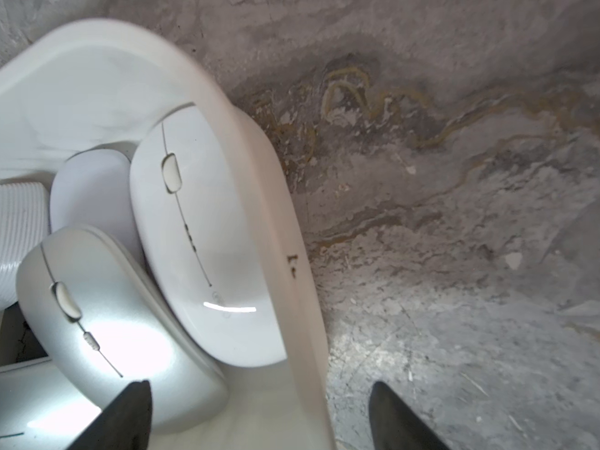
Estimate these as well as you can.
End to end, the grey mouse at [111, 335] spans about 0.10 m.
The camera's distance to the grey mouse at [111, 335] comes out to 0.13 m.
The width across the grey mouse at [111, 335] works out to 0.06 m.
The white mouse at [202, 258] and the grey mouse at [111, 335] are 0.05 m apart.
